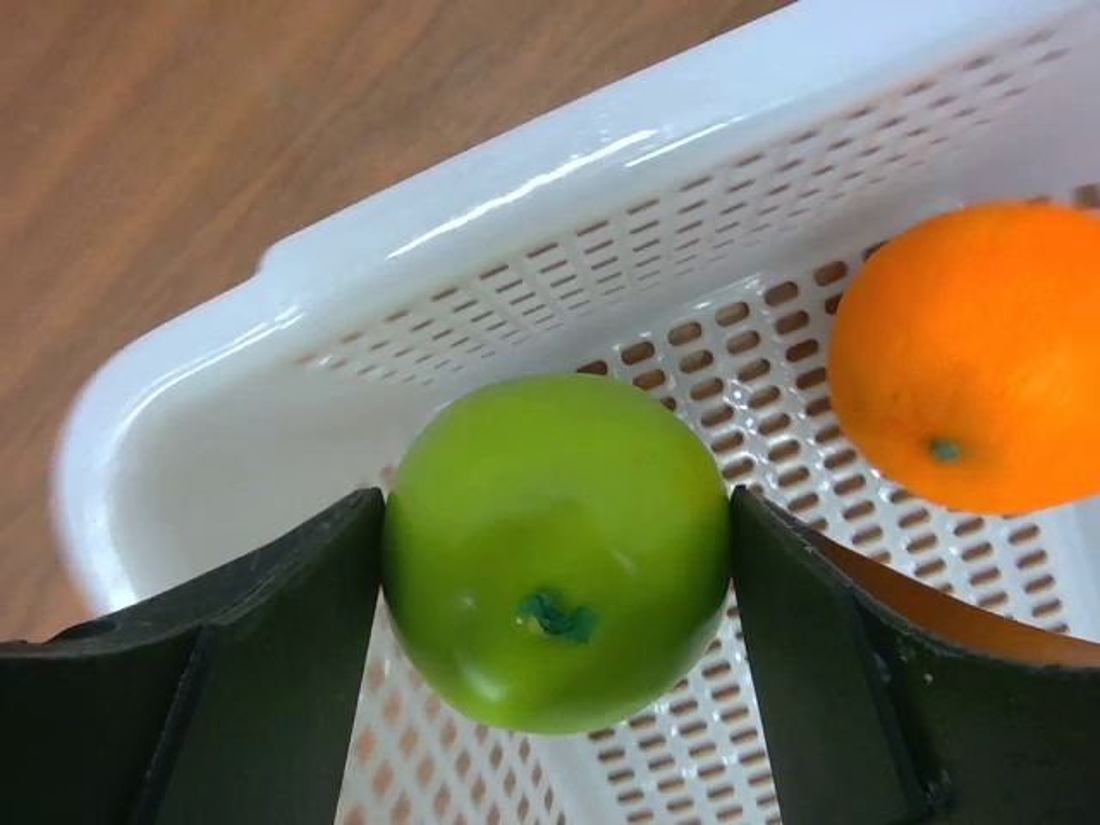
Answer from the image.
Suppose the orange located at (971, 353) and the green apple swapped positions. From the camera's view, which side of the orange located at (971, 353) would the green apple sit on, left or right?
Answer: right
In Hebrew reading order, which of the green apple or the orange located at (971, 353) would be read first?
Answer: the orange
